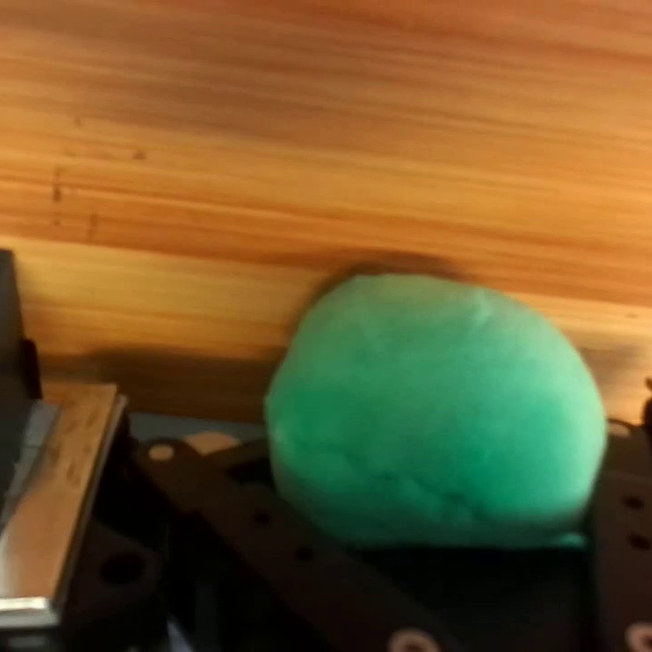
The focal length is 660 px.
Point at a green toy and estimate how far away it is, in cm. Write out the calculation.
Location: (436, 419)
Endpoints: (265, 410), (603, 412)
Size in the image = √((603 − 265)² + (412 − 410)²) = 338 px
Real size ≈ 5.2 cm
Depth = focal length × real size ÷ size in the image = 660 × 5.2 ÷ 338 = 10.2 cm
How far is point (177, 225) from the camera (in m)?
0.119
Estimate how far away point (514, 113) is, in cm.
10.5
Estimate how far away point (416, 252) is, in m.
0.123
